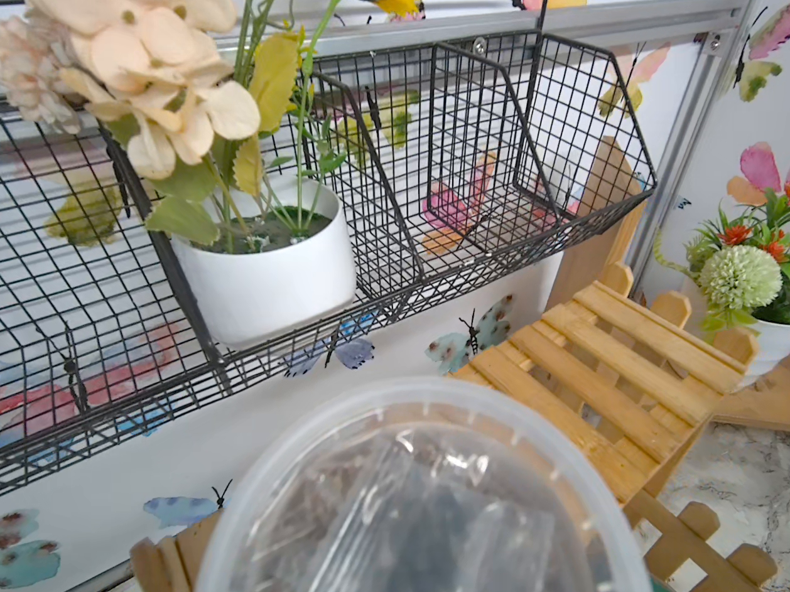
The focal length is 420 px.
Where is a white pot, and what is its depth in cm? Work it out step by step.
Position in the image: (268, 291)
Opposite edges: (197, 299), (348, 232)
Size in the image = sqrt((348 - 197)^2 + (299 - 232)^2) = 165 px
Real size ≈ 8.2 cm
Depth = focal length * real size / size in the image = 420 * 8.2 / 165 = 20.9 cm
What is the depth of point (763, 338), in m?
0.411
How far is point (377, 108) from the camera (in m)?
0.343
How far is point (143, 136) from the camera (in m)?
0.132
